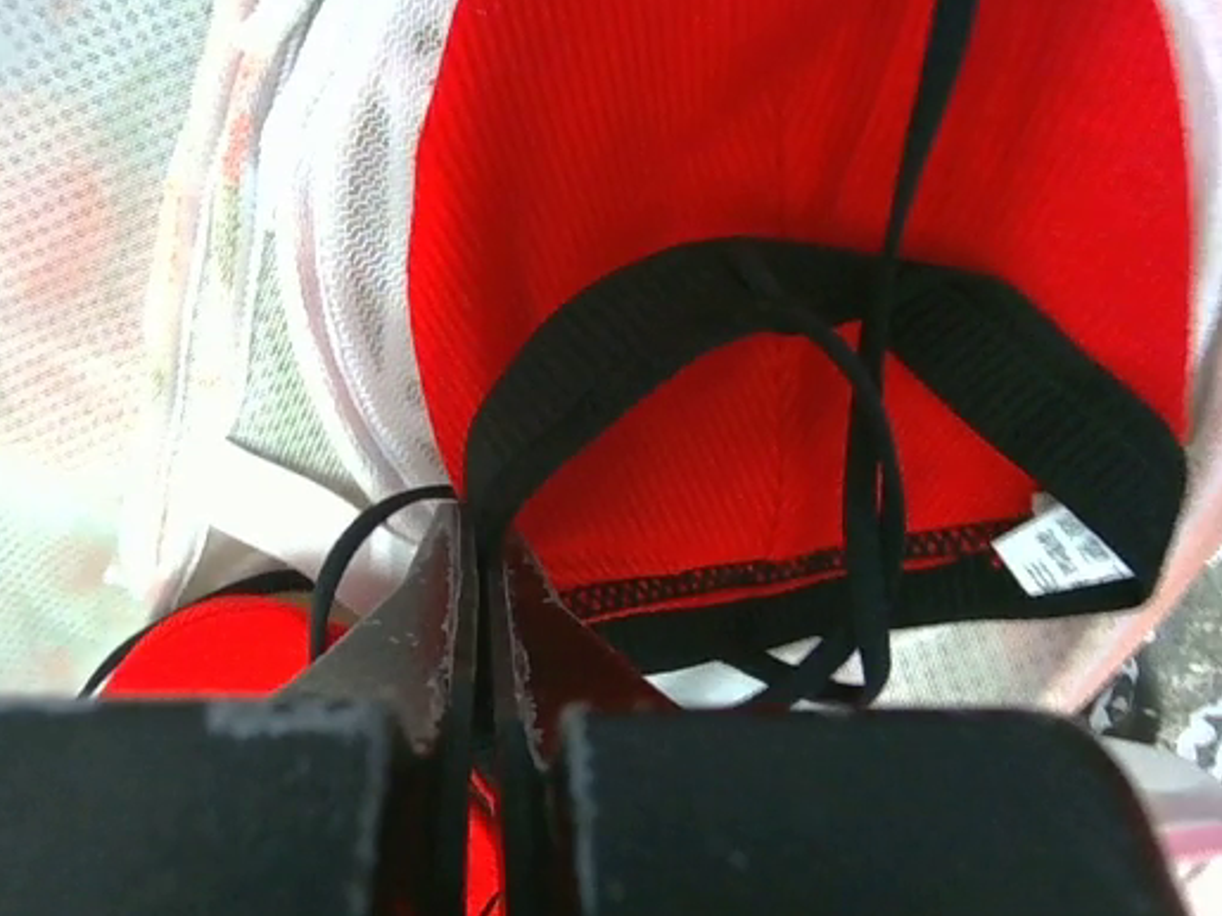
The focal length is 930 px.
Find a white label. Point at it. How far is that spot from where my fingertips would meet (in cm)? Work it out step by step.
Where the fingertips would meet: pixel (484, 549), depth ≈ 14.9 cm
White label: pixel (1052, 554), depth ≈ 15.8 cm
Forward = object depth - fingertip depth = 15.8 - 14.9 = 0.9 cm
Right of the fingertips ≈ 9.7 cm
Down from the fingertips ≈ 0.2 cm
Total distance = √(forward² + right² + down²) = √(0.9² + 9.7² + 0.2²) = 9.7 cm
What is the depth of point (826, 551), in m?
0.16
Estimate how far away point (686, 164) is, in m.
0.14
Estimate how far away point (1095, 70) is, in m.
0.14
